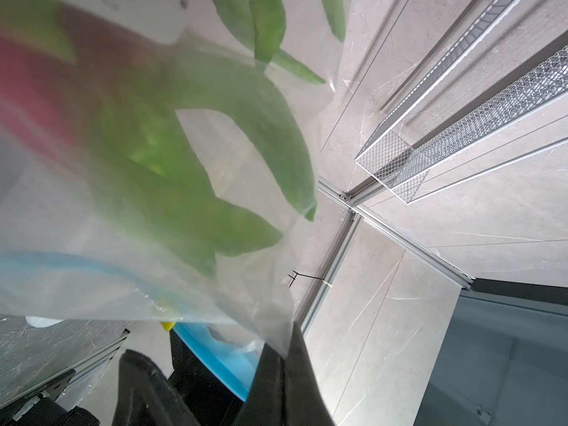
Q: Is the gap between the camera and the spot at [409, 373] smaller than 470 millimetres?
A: no
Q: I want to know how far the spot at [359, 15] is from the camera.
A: 34.9 centimetres
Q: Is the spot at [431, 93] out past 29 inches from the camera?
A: no
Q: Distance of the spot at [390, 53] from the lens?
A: 37.1 centimetres
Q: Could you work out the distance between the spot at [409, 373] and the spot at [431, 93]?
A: 85.9 centimetres
